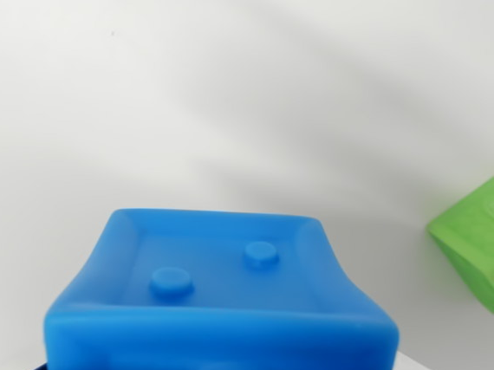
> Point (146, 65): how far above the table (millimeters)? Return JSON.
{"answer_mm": 0}
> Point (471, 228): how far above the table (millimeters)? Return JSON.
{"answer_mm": 23}
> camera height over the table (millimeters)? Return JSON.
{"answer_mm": 203}
